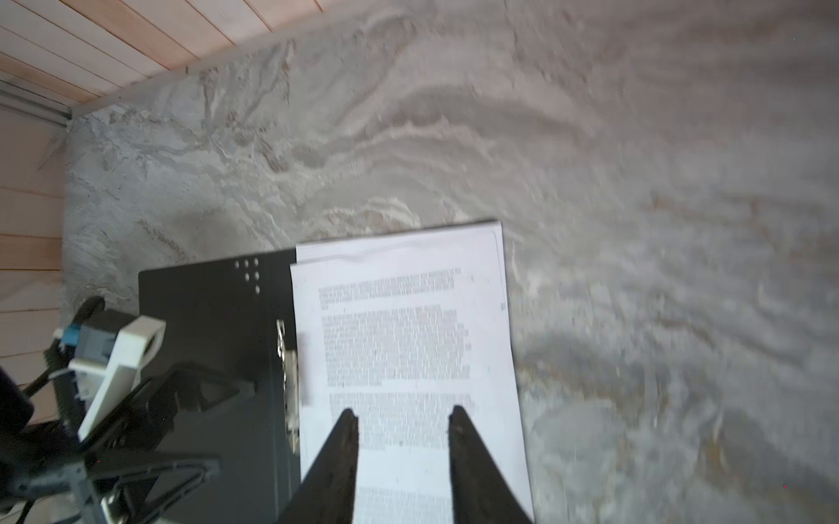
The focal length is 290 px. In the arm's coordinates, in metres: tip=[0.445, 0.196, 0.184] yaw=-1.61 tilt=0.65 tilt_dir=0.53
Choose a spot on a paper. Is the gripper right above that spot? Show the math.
Paper: pixel (400, 301)
Spot straight below the gripper: (472, 333)
Gap right in the picture: about -0.066 m
Gap up in the picture: about 0.024 m
Picture right, in the arm's axes = (cos(yaw), sin(yaw)) = (cos(-1.61), sin(-1.61)) = (-0.039, -0.999)
Picture up, in the arm's axes = (-sin(yaw), cos(yaw)) = (0.999, -0.039)
Move = gap right * picture right + gap up * picture up = -0.066 * (-0.039, -0.999) + 0.024 * (0.999, -0.039) = (0.027, 0.065) m
Target = tip + move = (0.445, 0.196) + (0.027, 0.065) = (0.472, 0.261) m
Distance to move = sqrt(0.027^2 + 0.065^2) = 0.070 m
Lined up (within 0.02 m)? 0.070 >= 0.02, so no
